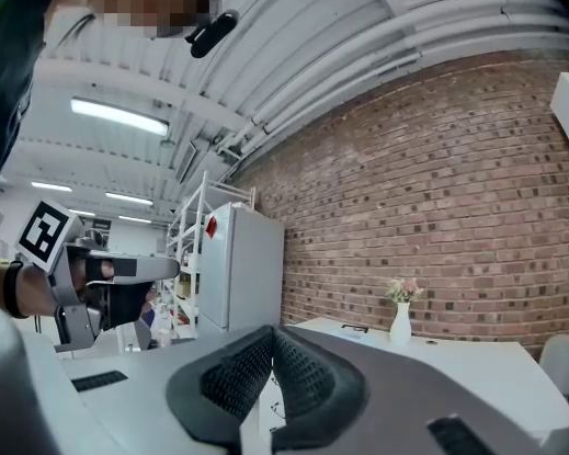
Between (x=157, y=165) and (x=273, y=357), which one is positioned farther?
(x=157, y=165)

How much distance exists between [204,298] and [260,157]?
189.9 cm

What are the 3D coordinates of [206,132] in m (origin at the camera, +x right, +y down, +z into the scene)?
(-1.140, -1.457, 2.195)

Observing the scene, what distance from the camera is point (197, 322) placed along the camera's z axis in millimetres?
1265

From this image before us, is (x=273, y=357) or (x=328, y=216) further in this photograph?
(x=328, y=216)

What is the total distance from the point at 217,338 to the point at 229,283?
1.087 m

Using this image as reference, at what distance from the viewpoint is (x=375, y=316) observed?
887 mm

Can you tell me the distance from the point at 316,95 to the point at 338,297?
1.676 m

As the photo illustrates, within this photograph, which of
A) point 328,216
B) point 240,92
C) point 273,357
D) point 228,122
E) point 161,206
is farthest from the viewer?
point 161,206

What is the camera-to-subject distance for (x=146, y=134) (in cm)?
199.1

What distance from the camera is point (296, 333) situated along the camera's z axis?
89 millimetres

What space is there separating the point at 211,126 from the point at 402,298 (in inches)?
110.68

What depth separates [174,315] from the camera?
1874 millimetres

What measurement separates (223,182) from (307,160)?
179.9 centimetres

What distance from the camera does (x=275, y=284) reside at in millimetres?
1360

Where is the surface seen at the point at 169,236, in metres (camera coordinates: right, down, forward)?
(-2.885, 0.180, 3.642)

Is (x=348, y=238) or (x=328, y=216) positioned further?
(x=328, y=216)

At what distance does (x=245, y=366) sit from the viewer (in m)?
0.065

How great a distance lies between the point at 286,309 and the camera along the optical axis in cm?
139.3

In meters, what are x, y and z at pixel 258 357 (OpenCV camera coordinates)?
(-0.014, 0.073, 0.077)

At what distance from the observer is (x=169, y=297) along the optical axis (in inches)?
96.17

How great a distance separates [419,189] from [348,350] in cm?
116.5

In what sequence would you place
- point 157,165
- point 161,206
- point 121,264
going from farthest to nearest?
point 161,206 → point 157,165 → point 121,264
